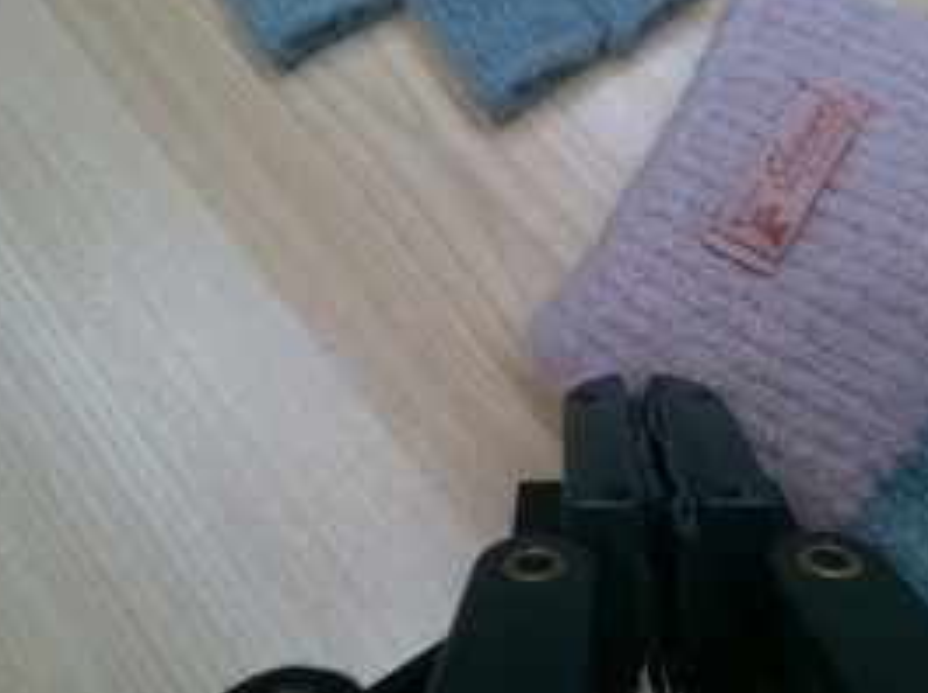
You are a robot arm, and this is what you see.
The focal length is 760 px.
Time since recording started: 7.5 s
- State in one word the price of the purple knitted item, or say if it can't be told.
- Unknown
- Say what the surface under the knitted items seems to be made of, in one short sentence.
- It seems to be made of light wood or a wood-look laminate.
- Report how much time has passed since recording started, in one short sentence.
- 7.5 seconds have passed since recording started.
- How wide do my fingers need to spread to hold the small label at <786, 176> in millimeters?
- The small label at <786, 176> is approximately 12 millimetres in width.
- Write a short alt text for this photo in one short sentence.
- A black gripper hovers over knitted items in pale purple and blue on a light wooden surface.
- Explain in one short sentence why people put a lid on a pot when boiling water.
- A lid traps heat and steam, so the water boils faster.
